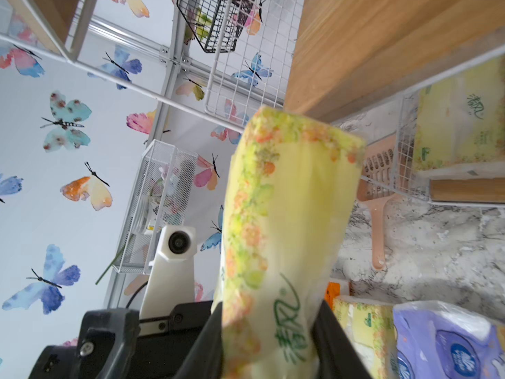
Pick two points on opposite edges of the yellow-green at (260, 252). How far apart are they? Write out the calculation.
Physical size ~ 3.5 cm
Edges: (222, 244), (331, 267)
Apparent size = sqrt((331 - 222)**2 + (267 - 244)**2) = 111 px
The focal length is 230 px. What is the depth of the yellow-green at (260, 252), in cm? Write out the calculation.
Distance from the camera = focal length * physical size / apparent size = 230 * 3.5 / 111 = 7.3 cm
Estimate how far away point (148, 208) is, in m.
0.499
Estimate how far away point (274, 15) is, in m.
0.554
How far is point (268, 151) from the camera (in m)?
0.070
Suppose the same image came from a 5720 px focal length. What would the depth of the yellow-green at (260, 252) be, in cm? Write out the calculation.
Distance from the camera = focal length * physical size / apparent size = 5720 * 3.5 / 111 = 180.4 cm
